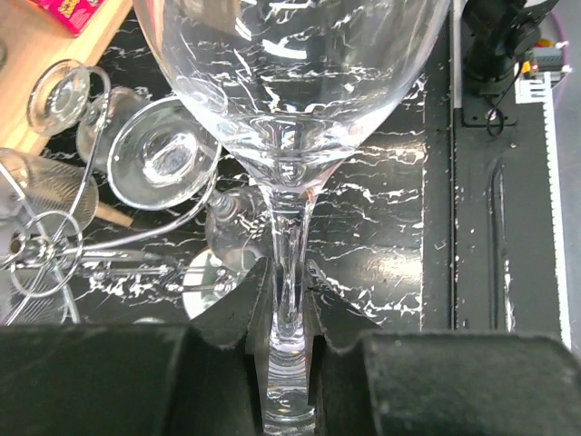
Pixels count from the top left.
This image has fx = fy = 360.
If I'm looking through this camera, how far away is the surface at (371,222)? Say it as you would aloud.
fifty-one centimetres
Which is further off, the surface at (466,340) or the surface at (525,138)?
the surface at (525,138)
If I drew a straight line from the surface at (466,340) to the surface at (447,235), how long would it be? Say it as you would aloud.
fifty centimetres
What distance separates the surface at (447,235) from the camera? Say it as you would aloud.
forty-nine centimetres
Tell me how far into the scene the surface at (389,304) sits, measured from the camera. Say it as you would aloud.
forty-eight centimetres
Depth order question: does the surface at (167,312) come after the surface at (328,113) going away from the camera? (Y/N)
Y
